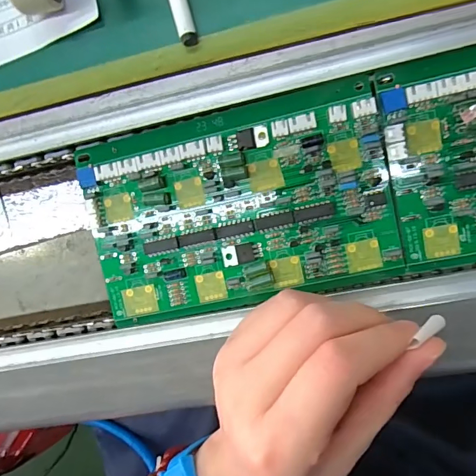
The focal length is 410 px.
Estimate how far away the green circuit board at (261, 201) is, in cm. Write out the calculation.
Opposite edges: (96, 246), (388, 172)
Physical size ≈ 15.4 cm
Apparent size = √((388 − 96)² + (246 − 172)²) = 301 px
Depth = focal length × physical size ÷ apparent size = 410 × 15.4 ÷ 301 = 21.0 cm
